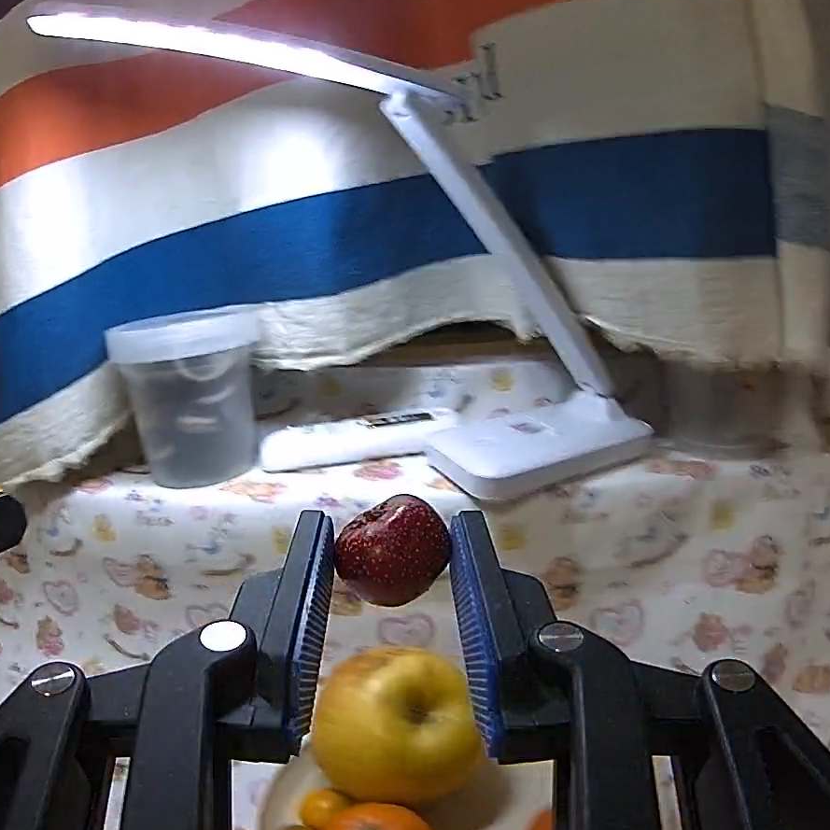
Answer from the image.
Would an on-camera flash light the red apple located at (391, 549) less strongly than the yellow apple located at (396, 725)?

no

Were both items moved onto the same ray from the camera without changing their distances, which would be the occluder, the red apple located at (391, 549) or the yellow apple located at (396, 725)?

the red apple

